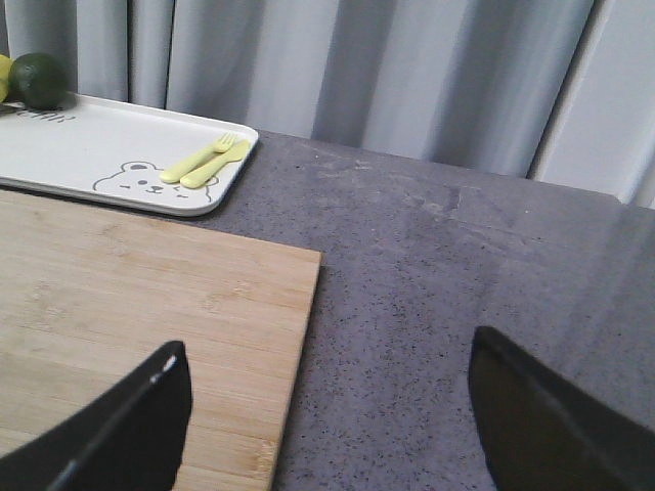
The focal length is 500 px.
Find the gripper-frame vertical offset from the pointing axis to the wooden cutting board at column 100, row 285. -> Down by 8.8 cm
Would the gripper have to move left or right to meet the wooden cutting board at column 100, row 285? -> Left
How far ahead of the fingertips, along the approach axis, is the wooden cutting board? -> ~22.1 cm
